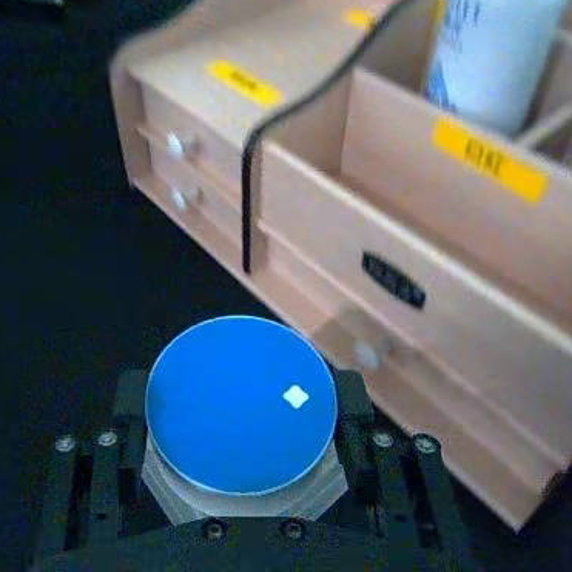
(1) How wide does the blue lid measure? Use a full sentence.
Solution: Side to side, the width of the blue lid is about 1.8 inches.
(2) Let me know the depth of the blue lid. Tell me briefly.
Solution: The scene depth at the blue lid is 5.9 inches.
